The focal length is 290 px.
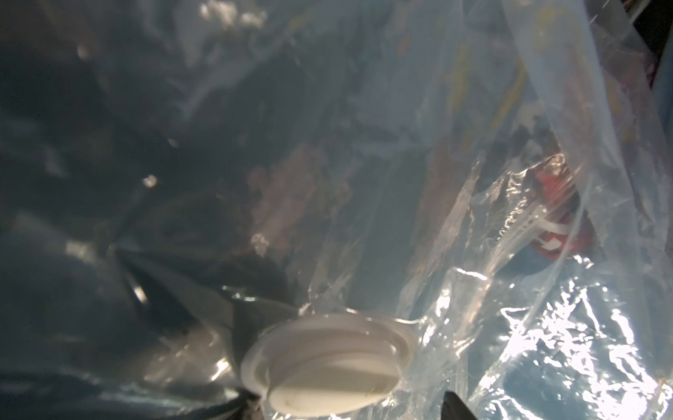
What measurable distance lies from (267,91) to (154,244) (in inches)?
1.58

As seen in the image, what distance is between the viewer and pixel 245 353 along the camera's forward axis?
0.083 metres

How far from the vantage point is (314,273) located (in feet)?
0.288

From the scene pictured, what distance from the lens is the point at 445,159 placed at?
95 millimetres

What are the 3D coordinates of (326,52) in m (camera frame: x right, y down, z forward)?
(-0.002, -0.033, 0.067)

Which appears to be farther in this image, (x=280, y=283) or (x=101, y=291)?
(x=280, y=283)

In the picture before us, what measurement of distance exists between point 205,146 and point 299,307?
51 millimetres

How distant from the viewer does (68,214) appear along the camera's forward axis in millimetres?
56

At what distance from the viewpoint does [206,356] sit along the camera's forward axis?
7.7 cm

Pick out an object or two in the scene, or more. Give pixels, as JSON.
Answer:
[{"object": "round white valve disc", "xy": [329, 365]}]

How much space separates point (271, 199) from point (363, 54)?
0.040 m

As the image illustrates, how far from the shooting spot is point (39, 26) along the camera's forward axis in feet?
0.162

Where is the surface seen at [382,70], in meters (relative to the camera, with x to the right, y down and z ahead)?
(0.012, -0.033, 0.074)

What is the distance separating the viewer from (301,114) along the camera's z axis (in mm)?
69

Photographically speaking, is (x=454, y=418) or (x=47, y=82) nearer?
(x=47, y=82)

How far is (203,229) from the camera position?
0.226 feet

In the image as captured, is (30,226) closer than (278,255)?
Yes
